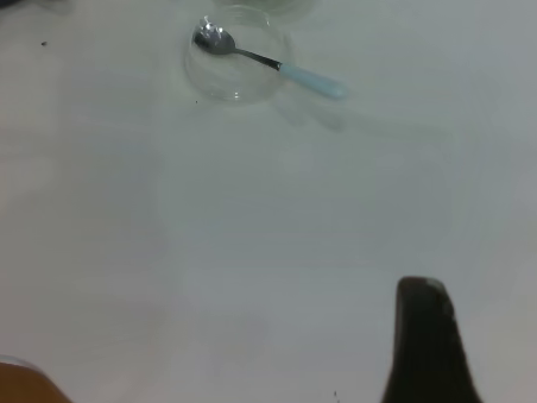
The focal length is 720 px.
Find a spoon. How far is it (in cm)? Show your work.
Pixel: (213, 39)
Edge pixels: (195, 29), (336, 99)
Span in the image = sqrt((336 - 195)^2 + (99 - 29)^2) = 157 px
True span: about 12.6 cm
Depth = focal length * true span / span in the image = 720 * 12.6 / 157 = 57.8 cm
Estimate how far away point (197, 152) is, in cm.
51.7
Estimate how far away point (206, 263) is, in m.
0.475
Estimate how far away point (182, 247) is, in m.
0.480
